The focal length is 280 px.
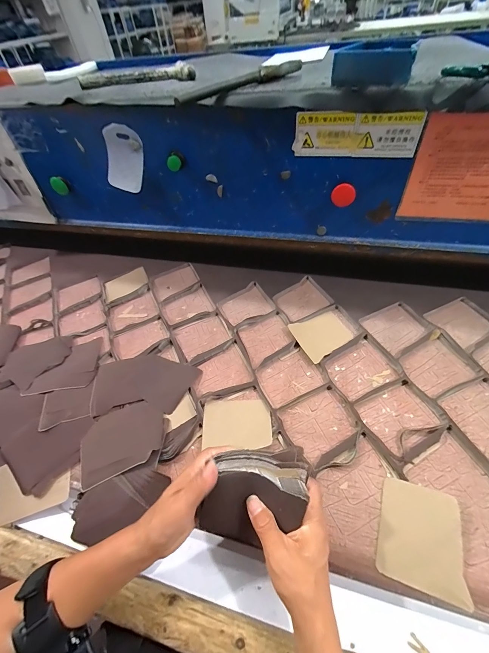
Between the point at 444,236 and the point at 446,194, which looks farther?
the point at 444,236

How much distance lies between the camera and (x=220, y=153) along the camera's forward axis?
1.632ft

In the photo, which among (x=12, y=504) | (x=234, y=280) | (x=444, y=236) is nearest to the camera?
(x=12, y=504)

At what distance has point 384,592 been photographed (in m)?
0.33

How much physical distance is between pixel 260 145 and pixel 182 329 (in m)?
0.37

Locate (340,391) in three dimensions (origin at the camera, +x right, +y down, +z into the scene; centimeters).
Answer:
(16.3, 11.1, 47.7)

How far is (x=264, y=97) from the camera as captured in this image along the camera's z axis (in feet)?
1.39

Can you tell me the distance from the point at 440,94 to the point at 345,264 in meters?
0.43

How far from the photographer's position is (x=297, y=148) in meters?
0.47

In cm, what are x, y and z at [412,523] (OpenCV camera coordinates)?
(21.1, 24.7, 35.2)

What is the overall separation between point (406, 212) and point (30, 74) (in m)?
1.07

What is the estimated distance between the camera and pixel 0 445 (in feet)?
1.48

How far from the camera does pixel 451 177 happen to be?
444 mm

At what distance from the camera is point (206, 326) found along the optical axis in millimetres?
595

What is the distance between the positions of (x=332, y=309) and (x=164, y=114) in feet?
1.54

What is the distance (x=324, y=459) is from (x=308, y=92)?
0.54 metres

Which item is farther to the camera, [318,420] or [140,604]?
[318,420]

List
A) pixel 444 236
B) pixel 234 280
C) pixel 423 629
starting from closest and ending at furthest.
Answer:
pixel 423 629 < pixel 444 236 < pixel 234 280

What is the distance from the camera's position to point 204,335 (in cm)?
58.1

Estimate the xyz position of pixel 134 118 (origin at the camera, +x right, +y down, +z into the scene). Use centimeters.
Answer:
(-18.8, -35.5, 47.8)

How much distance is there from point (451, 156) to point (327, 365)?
377mm

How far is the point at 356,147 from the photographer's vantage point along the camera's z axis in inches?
17.53

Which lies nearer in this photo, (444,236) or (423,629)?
(423,629)
